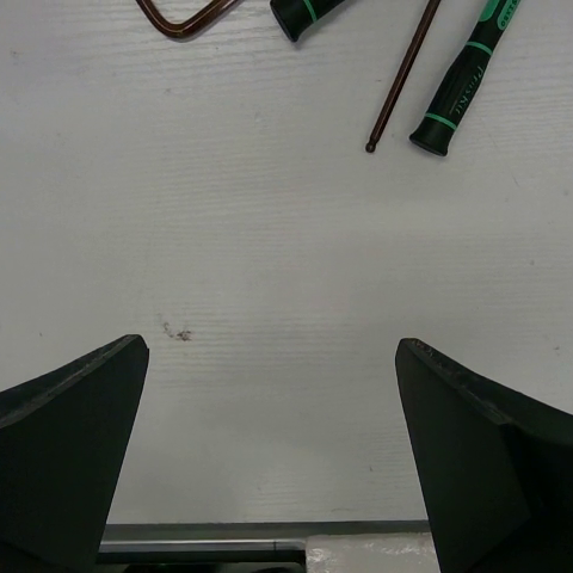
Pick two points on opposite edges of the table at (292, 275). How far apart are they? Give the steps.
True size ≈ 28.7 cm
Edge pixels: (292, 45), (292, 527)
Apparent size = 527 − 45 = 482 px
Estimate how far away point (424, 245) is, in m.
0.246
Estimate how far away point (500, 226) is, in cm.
24.1
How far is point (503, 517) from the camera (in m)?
0.078
